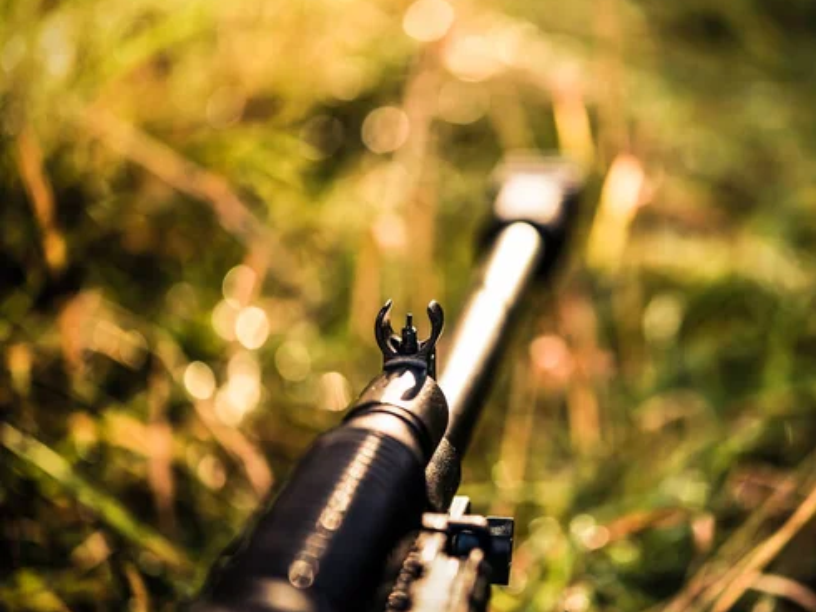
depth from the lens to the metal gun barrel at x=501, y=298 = 0.405m
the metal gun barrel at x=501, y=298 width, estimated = 0.017m
